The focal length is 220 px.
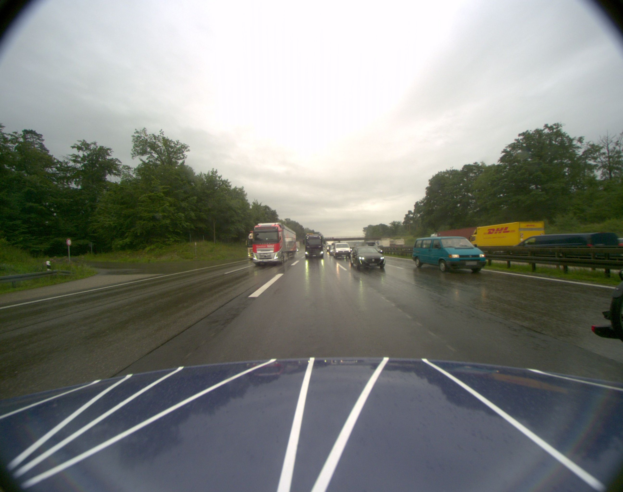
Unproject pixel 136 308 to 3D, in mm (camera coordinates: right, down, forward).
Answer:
(-5262, 1785, 6548)

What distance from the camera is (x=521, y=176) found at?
43320mm

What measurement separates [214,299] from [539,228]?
2972 centimetres

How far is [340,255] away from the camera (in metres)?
26.5

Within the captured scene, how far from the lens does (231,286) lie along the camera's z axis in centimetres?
991

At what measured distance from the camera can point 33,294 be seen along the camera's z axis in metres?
9.98

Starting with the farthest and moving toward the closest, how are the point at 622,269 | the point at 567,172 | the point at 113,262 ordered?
the point at 567,172, the point at 113,262, the point at 622,269

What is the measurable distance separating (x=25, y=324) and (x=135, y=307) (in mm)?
2100

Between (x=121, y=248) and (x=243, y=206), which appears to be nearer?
(x=121, y=248)

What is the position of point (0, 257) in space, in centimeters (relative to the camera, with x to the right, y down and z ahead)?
(-1933, 56, 1355)

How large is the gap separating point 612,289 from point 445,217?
87.7 meters

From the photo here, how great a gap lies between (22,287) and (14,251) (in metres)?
7.56

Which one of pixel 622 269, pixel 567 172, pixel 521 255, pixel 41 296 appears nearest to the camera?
pixel 622 269

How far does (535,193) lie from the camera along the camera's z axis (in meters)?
42.1

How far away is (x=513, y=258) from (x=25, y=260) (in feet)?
101

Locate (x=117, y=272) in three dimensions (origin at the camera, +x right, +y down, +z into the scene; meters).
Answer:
(-16.12, 1.95, 18.09)

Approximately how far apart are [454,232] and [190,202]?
47131mm

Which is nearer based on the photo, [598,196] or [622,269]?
[622,269]

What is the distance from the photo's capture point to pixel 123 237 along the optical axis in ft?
111

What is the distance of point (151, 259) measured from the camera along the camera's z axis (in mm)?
28839

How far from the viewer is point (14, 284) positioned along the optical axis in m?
10.6

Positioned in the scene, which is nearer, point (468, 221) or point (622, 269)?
point (622, 269)

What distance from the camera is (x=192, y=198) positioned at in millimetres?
35333
